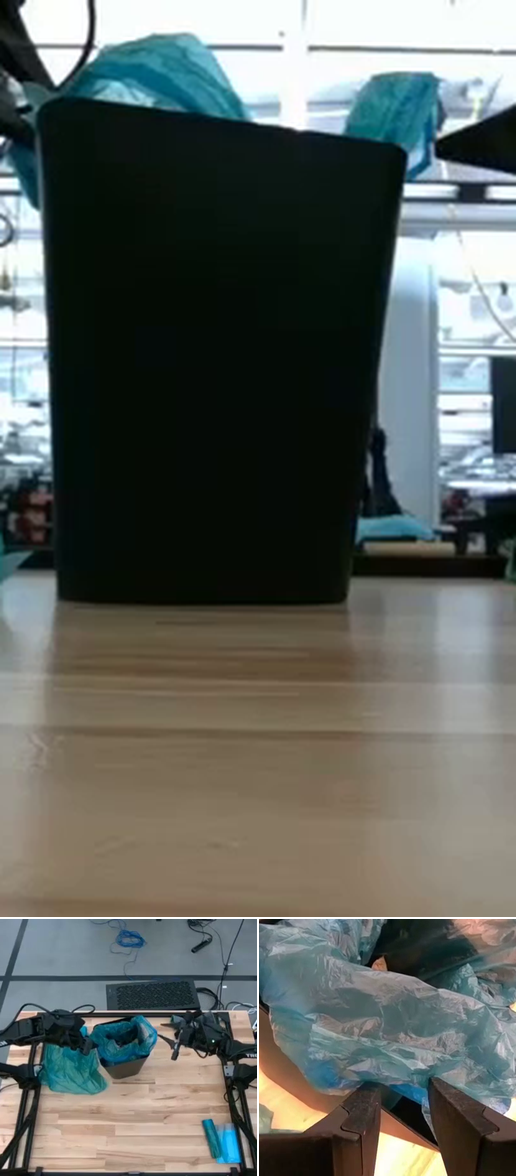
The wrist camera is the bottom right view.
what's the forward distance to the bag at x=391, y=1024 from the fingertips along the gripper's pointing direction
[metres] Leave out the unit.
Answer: 0.015
